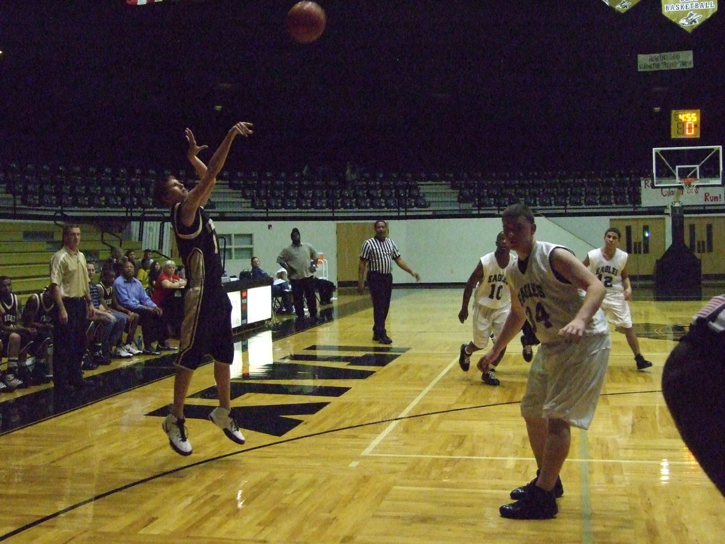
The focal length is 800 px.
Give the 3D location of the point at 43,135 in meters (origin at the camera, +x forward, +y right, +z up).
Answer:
(21.92, -8.77, 3.74)

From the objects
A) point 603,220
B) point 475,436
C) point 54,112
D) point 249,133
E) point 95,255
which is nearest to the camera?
point 249,133

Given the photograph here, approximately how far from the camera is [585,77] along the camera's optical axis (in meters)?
24.6

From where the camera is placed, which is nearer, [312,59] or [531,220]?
[531,220]

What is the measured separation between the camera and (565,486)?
4523mm

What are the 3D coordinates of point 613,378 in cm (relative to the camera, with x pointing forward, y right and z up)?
(820, 258, -110)

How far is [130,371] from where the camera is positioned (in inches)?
359

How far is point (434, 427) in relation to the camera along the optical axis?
241 inches

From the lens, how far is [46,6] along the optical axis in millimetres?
16312

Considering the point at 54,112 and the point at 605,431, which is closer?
the point at 605,431

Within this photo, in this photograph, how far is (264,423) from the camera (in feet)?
20.9

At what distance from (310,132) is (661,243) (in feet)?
40.5

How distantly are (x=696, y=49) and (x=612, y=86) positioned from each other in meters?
3.04

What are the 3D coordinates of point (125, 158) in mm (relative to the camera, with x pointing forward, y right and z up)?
(23891, -7082, 3410)

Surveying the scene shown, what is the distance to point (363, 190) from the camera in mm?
27094

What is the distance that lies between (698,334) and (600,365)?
2102 millimetres

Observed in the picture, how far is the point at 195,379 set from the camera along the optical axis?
8.62 metres

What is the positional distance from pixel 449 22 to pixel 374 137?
28.9 ft

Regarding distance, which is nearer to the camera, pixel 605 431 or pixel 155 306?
pixel 605 431

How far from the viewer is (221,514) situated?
4.11 metres

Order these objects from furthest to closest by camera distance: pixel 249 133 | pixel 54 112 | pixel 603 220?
1. pixel 603 220
2. pixel 54 112
3. pixel 249 133

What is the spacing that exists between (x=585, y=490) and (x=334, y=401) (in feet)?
10.5

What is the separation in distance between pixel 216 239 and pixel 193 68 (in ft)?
57.6
